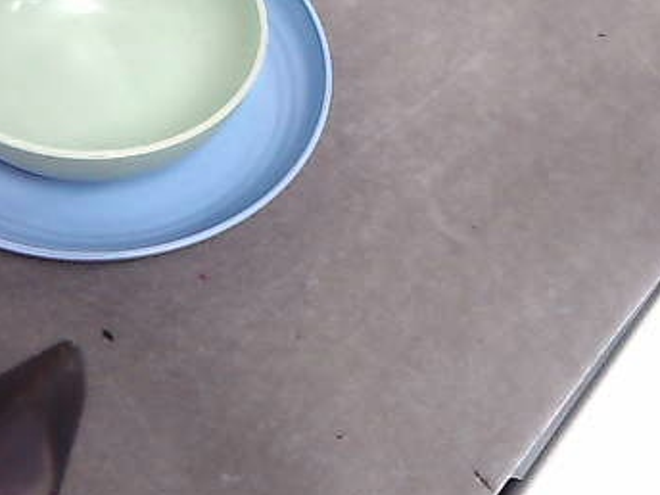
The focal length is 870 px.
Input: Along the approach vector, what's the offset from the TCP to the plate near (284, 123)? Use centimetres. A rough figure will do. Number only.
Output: 28
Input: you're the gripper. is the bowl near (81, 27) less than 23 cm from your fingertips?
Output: No.
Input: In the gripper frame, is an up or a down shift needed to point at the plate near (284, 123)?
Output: down
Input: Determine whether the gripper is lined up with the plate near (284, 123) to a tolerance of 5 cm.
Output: No.
